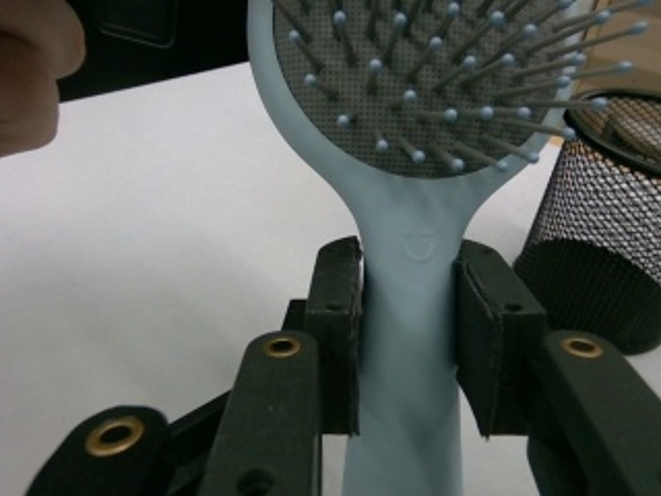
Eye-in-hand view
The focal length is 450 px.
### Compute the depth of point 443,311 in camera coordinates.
9 cm.

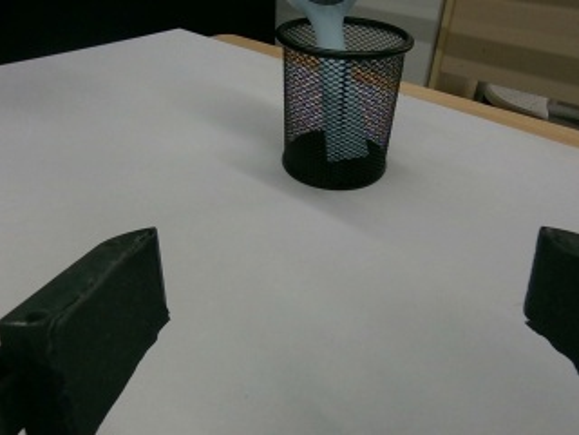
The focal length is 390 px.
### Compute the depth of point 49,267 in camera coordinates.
23 cm.

